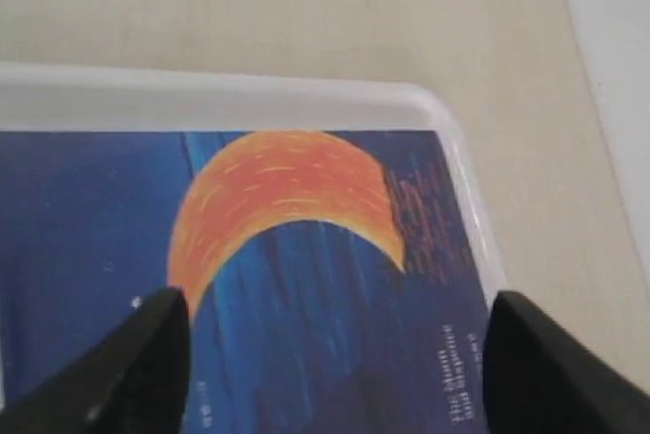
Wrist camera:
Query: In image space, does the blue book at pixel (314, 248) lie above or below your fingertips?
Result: The blue book at pixel (314, 248) appears above the fingertips in the photo.
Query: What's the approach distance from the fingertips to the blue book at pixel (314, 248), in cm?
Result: Still 13.2 cm.
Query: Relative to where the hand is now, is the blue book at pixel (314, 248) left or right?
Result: Left, judging by the image.
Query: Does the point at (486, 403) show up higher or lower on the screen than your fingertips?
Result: The point at (486, 403) is lower in the photo.
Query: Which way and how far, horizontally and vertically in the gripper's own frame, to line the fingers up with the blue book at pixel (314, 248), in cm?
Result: Shift 1.1 cm to the left and 5.2 cm down.
